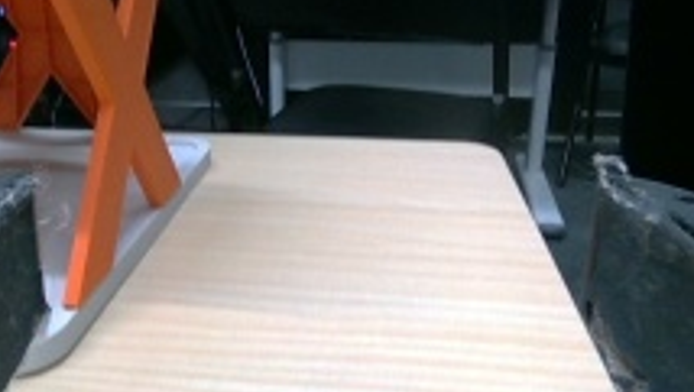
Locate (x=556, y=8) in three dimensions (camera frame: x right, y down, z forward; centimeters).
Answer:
(54.9, -50.5, 195.1)

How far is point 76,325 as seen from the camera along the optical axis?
0.922 feet

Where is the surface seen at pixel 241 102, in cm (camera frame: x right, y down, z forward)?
(-35.0, -31.0, 228.6)

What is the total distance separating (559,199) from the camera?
82.96 inches

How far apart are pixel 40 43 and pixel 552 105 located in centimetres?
186.9

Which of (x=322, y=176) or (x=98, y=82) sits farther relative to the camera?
(x=322, y=176)

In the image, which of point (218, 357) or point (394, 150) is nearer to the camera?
point (218, 357)

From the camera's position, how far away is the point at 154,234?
0.37m

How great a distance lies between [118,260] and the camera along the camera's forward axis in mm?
324

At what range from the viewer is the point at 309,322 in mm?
307

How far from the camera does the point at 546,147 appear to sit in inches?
86.91

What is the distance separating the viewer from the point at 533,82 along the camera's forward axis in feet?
6.63

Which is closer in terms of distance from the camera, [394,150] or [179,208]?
[179,208]

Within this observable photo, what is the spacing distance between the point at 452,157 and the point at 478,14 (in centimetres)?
58.0

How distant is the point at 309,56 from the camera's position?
2064mm

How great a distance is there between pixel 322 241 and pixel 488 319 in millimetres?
100

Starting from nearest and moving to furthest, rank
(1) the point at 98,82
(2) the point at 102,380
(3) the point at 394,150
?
(2) the point at 102,380, (1) the point at 98,82, (3) the point at 394,150

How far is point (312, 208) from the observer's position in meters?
0.42

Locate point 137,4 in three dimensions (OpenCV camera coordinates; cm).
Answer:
(-10.0, -9.1, 32.2)

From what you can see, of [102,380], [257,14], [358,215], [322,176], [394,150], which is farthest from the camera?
[257,14]

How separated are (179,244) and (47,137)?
0.19 m

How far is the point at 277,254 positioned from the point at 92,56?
0.14 m

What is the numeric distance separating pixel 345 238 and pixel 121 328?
0.13 metres
